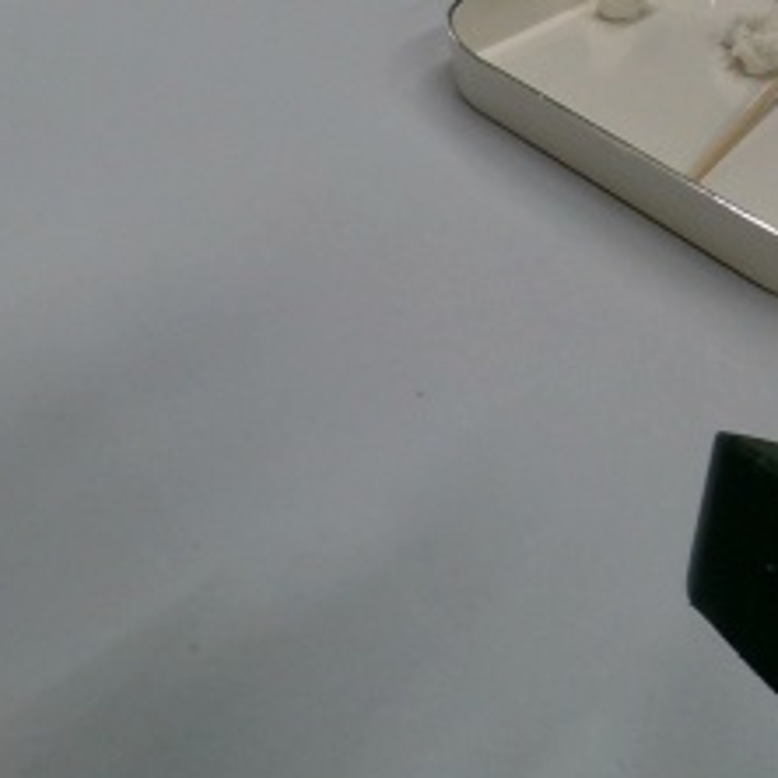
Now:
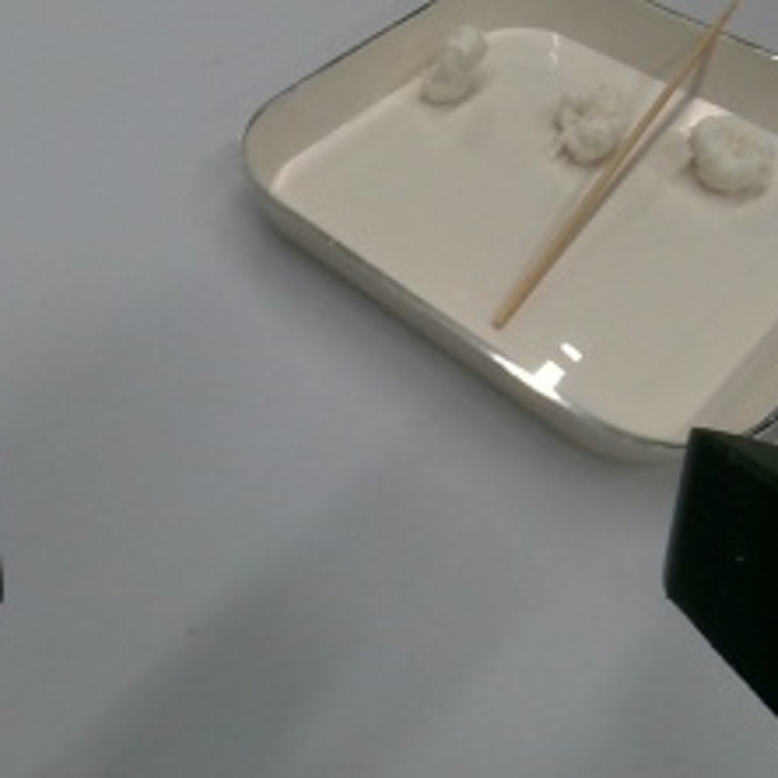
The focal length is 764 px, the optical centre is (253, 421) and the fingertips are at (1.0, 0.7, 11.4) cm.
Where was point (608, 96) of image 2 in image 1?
out of view
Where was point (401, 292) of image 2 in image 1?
[610, 138]
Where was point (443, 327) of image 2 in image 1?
[653, 170]
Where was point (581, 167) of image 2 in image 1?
[752, 78]
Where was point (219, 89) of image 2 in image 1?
out of view
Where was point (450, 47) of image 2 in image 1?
out of view
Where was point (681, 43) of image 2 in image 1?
out of view
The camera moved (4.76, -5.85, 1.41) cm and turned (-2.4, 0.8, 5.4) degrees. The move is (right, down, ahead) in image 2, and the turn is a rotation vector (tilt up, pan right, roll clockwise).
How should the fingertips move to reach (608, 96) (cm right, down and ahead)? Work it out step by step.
In image 1: out of view, so can't triangulate
Depth ≈ 22.1 cm
Right of the camera ≈ 10.4 cm
Down from the camera ≈ -9.5 cm
Offset = (right, down, depth) - fingertips = (10.4, -9.5, 22.1) - (1.0, 0.7, 11.4) = (9.4, -10.2, 10.7) cm
Between the fingers? no
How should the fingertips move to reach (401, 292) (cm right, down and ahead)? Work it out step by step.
In image 1: (610, 138)
Lens distortion: small
Without the rotation = (610, 138) rotated by (2.4, -0.8, -5.4) degrees = (573, 70)
Disparity in y = 70 - 292 = -222 px
Pixels from centre = 70 - 421 = -351 px
Depth = (focal length × move down - pixels from centre × move ahead) / disparity = (764 × (-5.85) - (-351) × 1.41) / (-222) = (-4469.4 - (-494.91)) / (-222) = -3974.49 / (-222) = 17.9 cm
Right of the camera = (x - centre x) × depth / focal length = (401 - 253) × 17.9 / 764 = 3.5 cm
Down from the camera = (y - centre y) × depth / focal length = (292 - 421) × 17.9 / 764 = -3.0 cm
Offset = (right, down, depth) - fingertips = (3.5, -3.0, 17.9) - (1.0, 0.7, 11.4) = (2.5, -3.7, 6.5) cm
Between the fingers? no
